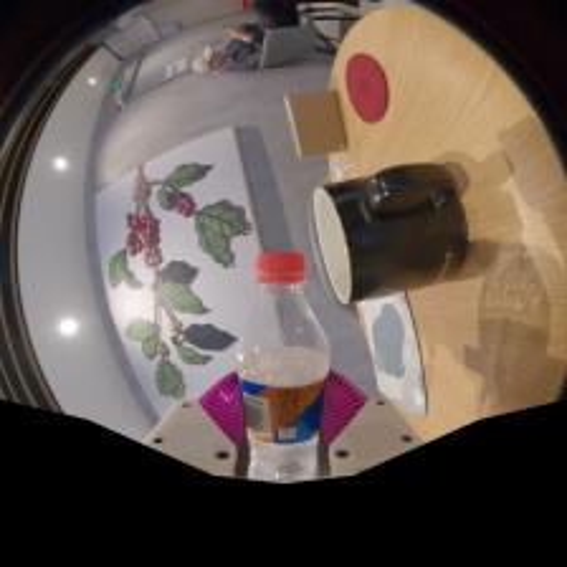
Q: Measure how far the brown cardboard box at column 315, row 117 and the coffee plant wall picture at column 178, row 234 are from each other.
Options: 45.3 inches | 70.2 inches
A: 45.3 inches
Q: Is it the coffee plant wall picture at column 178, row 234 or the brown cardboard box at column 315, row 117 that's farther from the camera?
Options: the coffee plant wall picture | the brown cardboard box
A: the coffee plant wall picture
